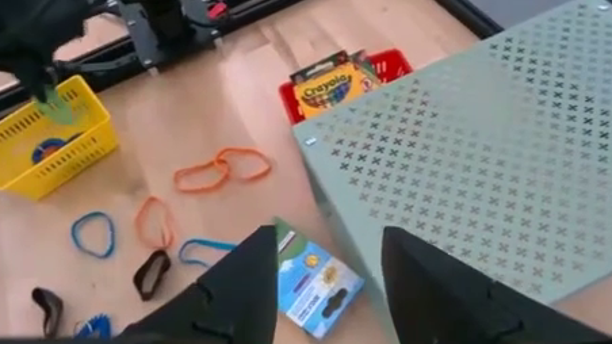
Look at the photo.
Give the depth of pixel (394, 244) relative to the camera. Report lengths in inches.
3.8

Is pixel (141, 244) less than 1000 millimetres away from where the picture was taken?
Yes

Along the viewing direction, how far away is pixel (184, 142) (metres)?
0.568

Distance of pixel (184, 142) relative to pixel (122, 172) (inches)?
3.4

